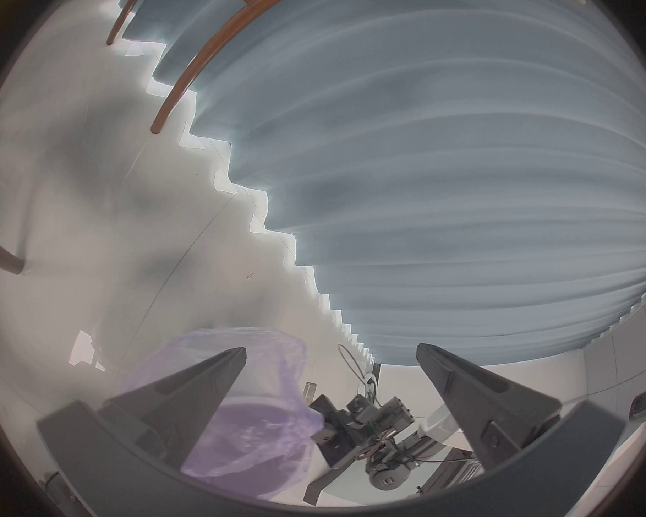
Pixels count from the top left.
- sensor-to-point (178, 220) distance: 0.397 m
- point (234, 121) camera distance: 0.386 m
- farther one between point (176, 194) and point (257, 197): point (257, 197)
